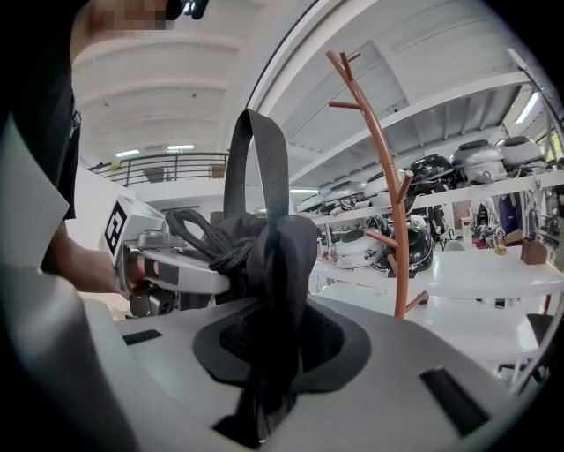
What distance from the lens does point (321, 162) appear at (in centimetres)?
93.7

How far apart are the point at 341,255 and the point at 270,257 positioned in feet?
3.39

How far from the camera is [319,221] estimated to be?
1.04 m

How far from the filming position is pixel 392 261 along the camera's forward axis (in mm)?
355

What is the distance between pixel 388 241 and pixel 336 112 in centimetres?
223.6

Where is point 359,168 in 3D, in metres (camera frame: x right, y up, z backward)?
(0.798, 0.620, -1.219)

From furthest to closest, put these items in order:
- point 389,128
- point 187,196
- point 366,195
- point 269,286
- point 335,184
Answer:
point 187,196 > point 335,184 > point 366,195 > point 389,128 > point 269,286

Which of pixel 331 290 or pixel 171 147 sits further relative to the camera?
pixel 171 147

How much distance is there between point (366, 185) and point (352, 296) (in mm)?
1196

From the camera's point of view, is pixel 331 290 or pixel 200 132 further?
pixel 200 132

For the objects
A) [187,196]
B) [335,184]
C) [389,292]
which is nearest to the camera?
[389,292]

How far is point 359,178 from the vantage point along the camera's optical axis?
1343 millimetres

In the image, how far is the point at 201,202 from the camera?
3.68 m

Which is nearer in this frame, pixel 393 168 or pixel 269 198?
pixel 269 198

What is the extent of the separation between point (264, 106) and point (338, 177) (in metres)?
1.25

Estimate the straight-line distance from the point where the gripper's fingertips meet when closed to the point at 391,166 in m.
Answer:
0.39

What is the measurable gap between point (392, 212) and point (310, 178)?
1096 millimetres

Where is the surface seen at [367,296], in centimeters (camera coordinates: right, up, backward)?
(90.5, -74.0, -122.1)

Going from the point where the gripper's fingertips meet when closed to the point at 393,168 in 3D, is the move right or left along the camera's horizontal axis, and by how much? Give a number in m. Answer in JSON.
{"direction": "right", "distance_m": 0.291}

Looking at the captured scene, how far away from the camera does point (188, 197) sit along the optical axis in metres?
3.06

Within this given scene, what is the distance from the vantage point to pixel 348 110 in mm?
1526

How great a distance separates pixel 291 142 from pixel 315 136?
455 mm

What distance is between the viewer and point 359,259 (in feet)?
2.91

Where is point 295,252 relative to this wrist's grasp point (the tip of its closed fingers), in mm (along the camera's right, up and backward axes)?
(14, 38, 27)

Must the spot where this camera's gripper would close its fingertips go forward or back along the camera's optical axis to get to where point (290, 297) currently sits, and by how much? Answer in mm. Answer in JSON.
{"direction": "back", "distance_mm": 25}

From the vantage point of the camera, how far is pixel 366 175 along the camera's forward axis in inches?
50.30

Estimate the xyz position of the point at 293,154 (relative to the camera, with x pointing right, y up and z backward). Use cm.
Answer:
(21.1, 147.3, -248.0)
